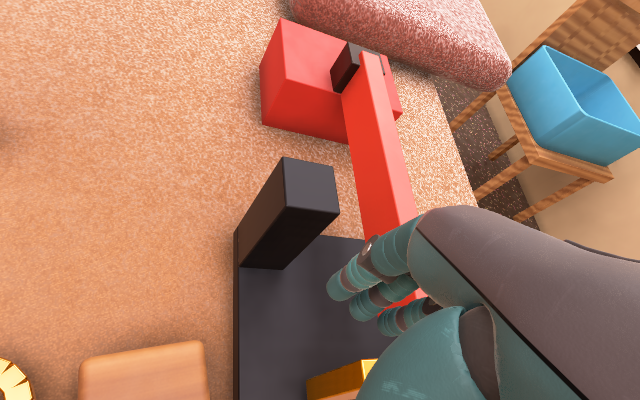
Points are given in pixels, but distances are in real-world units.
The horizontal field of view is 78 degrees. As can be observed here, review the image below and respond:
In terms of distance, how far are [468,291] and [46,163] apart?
433 millimetres

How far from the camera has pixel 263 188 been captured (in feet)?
1.19

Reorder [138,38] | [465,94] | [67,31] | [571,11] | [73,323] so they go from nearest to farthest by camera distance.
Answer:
[73,323] < [67,31] < [138,38] < [571,11] < [465,94]

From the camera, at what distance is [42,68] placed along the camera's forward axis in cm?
44.0

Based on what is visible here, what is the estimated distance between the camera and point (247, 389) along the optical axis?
350 mm

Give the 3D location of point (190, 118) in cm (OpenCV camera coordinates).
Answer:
(-16.3, -10.3, 49.8)

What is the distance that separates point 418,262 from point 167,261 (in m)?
0.34

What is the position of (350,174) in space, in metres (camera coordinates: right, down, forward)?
(0.045, -0.037, 0.577)

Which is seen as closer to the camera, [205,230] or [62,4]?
[205,230]

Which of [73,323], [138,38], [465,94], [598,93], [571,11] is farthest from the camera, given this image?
[465,94]

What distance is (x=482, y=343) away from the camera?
0.241 ft

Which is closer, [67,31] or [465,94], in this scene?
[67,31]

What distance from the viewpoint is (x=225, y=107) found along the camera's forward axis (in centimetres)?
53.3

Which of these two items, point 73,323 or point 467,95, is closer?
point 73,323

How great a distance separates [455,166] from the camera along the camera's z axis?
0.71 metres

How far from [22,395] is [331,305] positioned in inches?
10.64

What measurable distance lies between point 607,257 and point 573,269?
1.1 centimetres

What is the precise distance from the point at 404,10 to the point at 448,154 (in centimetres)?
28.0

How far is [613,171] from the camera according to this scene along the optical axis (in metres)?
1.92

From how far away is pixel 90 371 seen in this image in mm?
281

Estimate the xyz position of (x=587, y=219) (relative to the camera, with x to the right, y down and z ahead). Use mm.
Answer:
(1352, 99, 1992)

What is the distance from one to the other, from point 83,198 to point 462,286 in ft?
1.32

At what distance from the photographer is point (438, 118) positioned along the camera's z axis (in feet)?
2.52
